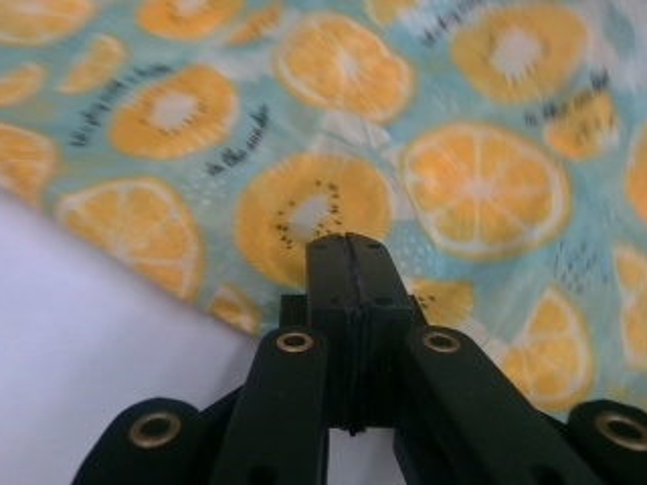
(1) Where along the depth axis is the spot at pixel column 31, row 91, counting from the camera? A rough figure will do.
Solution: 6 inches
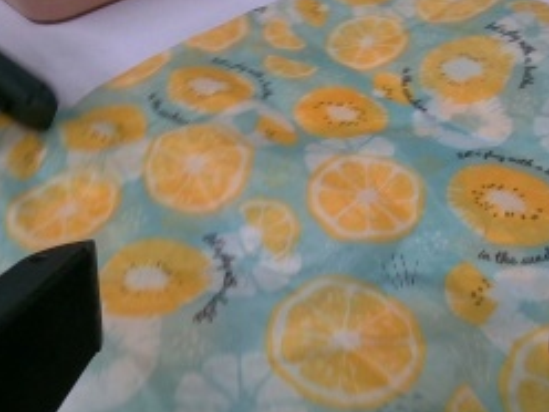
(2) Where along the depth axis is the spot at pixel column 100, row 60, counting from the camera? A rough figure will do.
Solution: 12 inches
